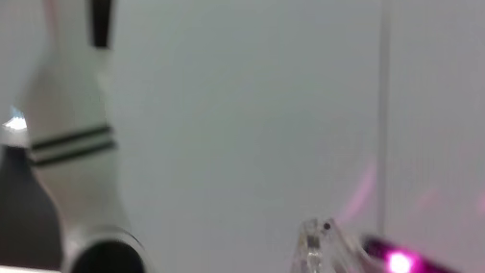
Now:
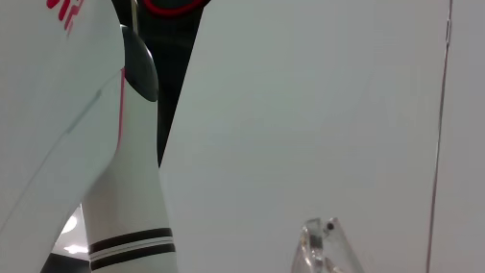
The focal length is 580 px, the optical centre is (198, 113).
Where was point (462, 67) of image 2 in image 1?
out of view
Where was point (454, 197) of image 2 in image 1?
[405, 45]
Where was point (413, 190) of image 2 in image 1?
[365, 43]
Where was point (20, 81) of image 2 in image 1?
out of view
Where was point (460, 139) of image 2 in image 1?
out of view
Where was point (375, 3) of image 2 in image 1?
out of view
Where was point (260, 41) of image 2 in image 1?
out of view
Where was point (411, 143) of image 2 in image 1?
out of view
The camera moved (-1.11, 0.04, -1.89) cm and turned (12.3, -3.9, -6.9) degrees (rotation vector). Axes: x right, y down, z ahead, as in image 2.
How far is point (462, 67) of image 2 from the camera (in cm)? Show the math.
Same point in image 1: out of view, so can't triangulate
Estimated depth ≈ 90.4 cm
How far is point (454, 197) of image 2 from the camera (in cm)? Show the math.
Same point in image 1: (405, 45)
Lens distortion: small
Corrected for the turn = (405, 45) rotated by (-12.3, 3.9, 6.9) degrees = (451, 198)
Disparity in x = 451 - 454 = -3 px, too small to triangulate
Estimated depth ≈ 81.0 cm
